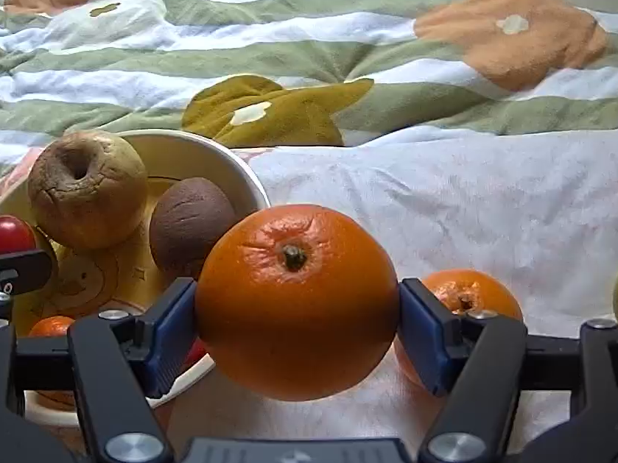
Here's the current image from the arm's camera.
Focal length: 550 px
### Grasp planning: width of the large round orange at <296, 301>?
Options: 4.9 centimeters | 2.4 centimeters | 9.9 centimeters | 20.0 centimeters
4.9 centimeters

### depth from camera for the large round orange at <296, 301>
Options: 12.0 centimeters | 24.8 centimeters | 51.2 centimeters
12.0 centimeters

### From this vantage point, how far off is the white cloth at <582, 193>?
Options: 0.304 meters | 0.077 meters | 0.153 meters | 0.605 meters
0.304 meters

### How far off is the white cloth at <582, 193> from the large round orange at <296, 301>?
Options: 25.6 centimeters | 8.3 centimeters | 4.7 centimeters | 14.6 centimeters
25.6 centimeters

